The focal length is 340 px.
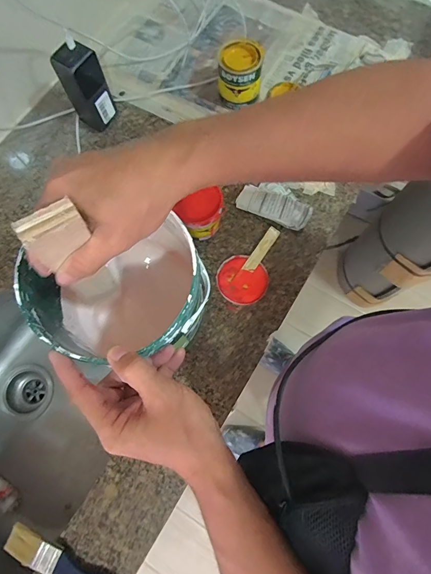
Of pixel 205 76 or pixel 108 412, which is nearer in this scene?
pixel 108 412

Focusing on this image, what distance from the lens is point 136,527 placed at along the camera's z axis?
17.58 inches

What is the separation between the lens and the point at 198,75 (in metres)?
0.615

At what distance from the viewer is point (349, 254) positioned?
1335 mm

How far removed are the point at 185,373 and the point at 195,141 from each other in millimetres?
344

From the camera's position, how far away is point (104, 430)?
27.3cm

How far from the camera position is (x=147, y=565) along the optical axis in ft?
4.100

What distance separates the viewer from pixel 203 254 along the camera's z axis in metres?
0.545

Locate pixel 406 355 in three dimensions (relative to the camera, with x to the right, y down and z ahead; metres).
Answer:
(0.146, 0.052, 0.259)

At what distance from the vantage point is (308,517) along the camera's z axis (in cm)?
26.8

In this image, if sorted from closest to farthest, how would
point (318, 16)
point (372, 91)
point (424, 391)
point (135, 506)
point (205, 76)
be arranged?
point (424, 391) → point (372, 91) → point (135, 506) → point (205, 76) → point (318, 16)

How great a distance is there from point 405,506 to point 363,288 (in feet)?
3.922

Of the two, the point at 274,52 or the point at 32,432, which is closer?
the point at 274,52

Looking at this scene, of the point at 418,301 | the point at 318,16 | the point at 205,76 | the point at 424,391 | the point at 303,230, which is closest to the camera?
the point at 424,391

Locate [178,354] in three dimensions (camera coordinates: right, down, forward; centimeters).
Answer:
(-3.7, 6.7, 33.5)

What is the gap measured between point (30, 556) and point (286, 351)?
1063mm

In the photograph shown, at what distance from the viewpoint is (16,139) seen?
61.7cm

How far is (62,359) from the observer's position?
0.961 feet

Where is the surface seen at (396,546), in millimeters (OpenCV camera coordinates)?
(107, 154, 201)

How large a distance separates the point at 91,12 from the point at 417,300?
5.111 ft

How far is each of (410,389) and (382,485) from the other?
68mm

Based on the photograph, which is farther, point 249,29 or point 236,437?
point 236,437

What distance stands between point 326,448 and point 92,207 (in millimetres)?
263
